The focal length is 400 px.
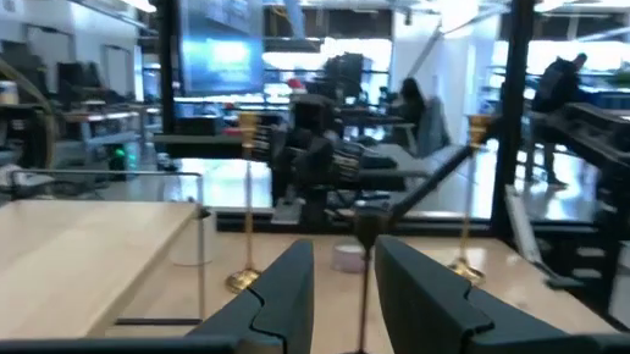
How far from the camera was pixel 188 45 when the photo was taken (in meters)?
1.06

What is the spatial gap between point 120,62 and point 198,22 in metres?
4.24

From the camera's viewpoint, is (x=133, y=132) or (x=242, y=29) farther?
(x=133, y=132)

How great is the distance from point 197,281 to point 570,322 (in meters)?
0.49

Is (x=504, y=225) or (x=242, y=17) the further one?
(x=242, y=17)

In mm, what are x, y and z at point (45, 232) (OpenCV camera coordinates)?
(-228, 47, 324)

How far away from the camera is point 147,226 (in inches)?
13.81

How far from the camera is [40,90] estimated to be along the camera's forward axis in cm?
406.2

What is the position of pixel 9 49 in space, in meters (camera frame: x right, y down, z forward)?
(-3.308, -1.379, 4.143)

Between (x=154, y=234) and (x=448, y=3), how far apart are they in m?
4.78

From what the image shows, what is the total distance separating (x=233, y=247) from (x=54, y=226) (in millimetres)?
375

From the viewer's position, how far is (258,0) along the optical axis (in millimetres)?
1646

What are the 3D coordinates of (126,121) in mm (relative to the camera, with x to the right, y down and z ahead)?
(-2341, -687, 4817)

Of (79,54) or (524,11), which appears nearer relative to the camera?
(524,11)

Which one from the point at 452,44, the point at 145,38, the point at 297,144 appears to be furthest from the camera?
the point at 145,38

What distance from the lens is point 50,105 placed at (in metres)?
4.15

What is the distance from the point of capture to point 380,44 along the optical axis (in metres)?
4.50

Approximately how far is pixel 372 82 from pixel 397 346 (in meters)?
4.66

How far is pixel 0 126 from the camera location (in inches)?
149.77

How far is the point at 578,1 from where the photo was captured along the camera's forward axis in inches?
172.45

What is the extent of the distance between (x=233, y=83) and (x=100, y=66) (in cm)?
408.5

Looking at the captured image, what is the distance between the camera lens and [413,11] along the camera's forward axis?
443.7 cm

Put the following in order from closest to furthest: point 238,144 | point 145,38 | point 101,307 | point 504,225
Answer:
point 101,307, point 504,225, point 238,144, point 145,38
